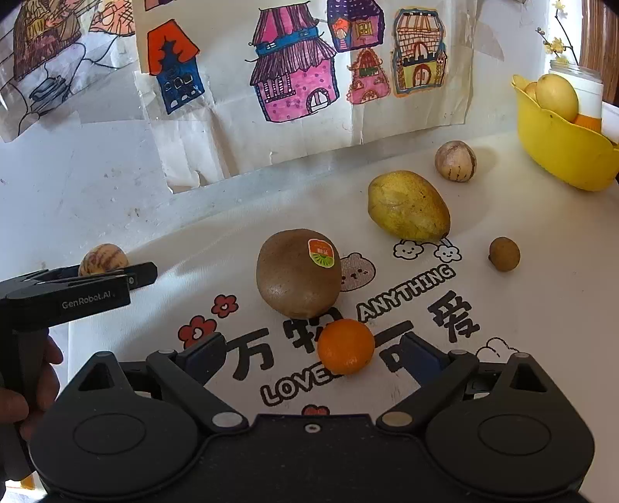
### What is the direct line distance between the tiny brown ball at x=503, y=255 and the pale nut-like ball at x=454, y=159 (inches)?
4.9 inches

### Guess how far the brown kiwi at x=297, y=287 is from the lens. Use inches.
6.8 inches

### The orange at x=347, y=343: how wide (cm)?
3.4 centimeters

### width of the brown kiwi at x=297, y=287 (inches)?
2.1 inches

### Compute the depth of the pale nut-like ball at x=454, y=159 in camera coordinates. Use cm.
26.2 centimeters

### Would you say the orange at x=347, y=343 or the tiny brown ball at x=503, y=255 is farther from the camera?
the tiny brown ball

